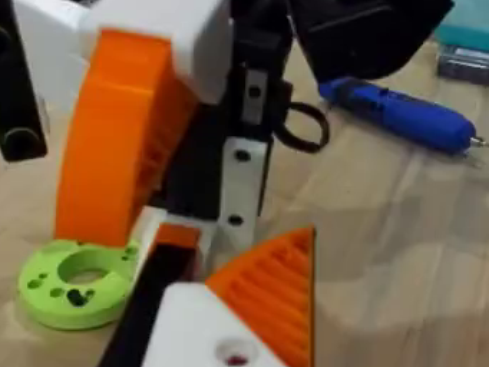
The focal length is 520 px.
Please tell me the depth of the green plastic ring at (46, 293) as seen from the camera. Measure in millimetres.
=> 356 mm
